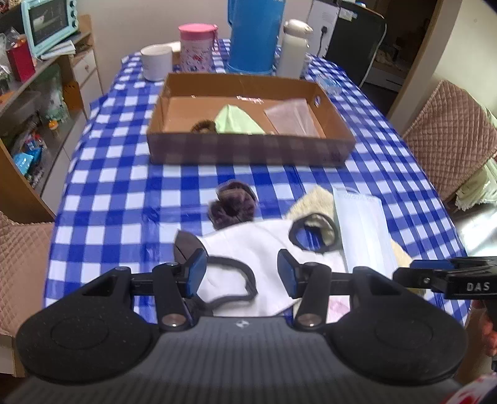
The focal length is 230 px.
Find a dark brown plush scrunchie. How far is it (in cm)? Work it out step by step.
Location: (233, 205)
Opposite edges: (208, 209), (255, 196)
Size in the image = sqrt((255 - 208)**2 + (209 - 196)**2) = 49 px
Real size ~ 6.6 cm
Depth = focal length * real size / size in the image = 230 * 6.6 / 49 = 31.0 cm
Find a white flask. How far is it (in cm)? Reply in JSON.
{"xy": [293, 50], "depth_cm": 48.9}
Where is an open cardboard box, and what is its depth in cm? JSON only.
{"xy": [248, 149], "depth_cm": 34.7}
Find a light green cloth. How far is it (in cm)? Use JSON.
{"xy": [236, 121], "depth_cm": 40.6}
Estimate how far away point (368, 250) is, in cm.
24.7
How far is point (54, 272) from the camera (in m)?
0.225
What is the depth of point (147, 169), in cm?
34.6
